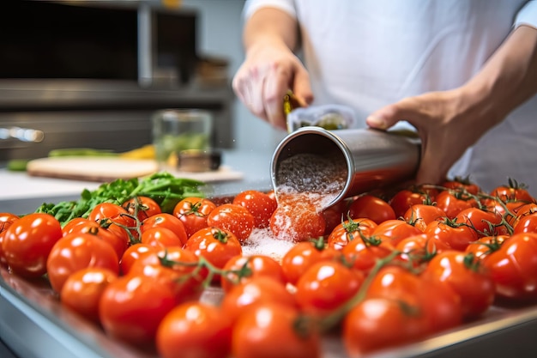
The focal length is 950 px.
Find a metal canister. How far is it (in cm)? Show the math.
Location: (352, 157)
Endpoints: (272, 160), (418, 157)
Span in the image = √((418 - 272)² + (160 - 157)²) = 146 px
Real span ≈ 16.7 cm
Depth = focal length × real span / span in the image = 950 × 16.7 / 146 = 108.7 cm
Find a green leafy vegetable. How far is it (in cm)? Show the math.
Location: (128, 191)
Endpoints: (35, 211), (203, 184)
Span in the image = √((203 - 35)² + (211 - 184)²) = 170 px
Real span ≈ 20.1 cm
Depth = focal length × real span / span in the image = 950 × 20.1 / 170 = 112.3 cm
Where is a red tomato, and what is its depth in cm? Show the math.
Location: (256, 295)
Endpoints: (220, 303), (287, 290)
Span in the image = √((287 - 220)² + (303 - 290)²) = 68 px
Real span ≈ 5.3 cm
Depth = focal length × real span / span in the image = 950 × 5.3 / 68 = 74.0 cm
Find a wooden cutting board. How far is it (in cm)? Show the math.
Location: (112, 170)
Endpoints: (27, 166), (241, 175)
Span in the image = √((241 - 27)² + (175 - 166)²) = 214 px
Real span ≈ 37.3 cm
Depth = focal length × real span / span in the image = 950 × 37.3 / 214 = 165.6 cm
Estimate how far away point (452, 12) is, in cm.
141.9
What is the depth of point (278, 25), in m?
1.520
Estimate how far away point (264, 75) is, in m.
1.305
